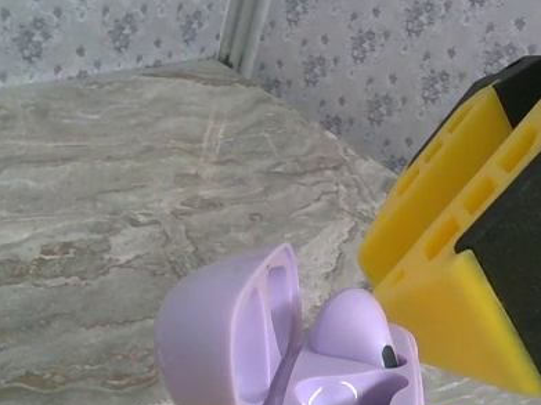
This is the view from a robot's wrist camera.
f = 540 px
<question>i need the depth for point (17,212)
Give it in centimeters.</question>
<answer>43.6cm</answer>
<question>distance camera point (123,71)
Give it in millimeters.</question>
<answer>706mm</answer>
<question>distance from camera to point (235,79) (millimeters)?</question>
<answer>760mm</answer>
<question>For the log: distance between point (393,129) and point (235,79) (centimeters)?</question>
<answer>22.6cm</answer>
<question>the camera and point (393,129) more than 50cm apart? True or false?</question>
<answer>True</answer>
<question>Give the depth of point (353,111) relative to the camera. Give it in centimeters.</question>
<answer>77.9cm</answer>
